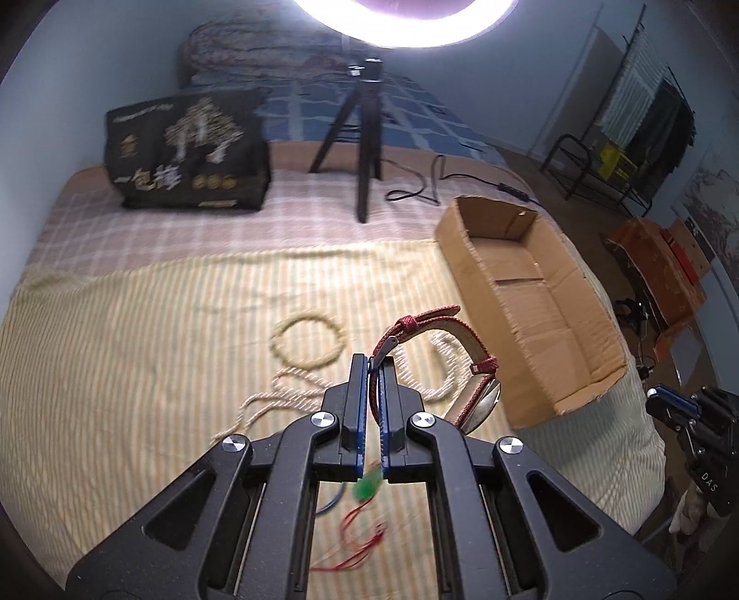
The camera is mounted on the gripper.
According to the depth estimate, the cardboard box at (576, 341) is 0.297 m from the camera.
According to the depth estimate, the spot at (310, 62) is 0.743 m from the camera.
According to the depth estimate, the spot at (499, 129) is 1.606 m from the camera.
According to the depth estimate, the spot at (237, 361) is 0.215 m from the camera.
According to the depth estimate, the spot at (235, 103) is 0.231 m from the camera.
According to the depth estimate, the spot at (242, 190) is 0.294 m from the camera.
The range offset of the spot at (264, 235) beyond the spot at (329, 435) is 0.227 m.
